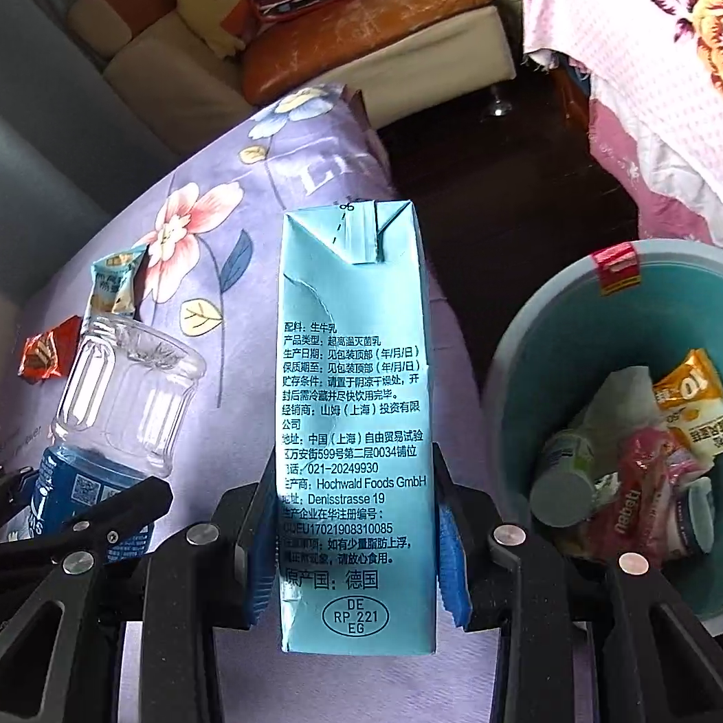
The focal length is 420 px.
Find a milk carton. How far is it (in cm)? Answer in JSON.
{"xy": [354, 417], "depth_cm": 10.0}
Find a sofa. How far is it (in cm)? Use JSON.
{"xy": [364, 5], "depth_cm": 77.3}
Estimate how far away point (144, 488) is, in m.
0.155
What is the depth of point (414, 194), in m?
1.015
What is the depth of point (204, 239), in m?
0.343
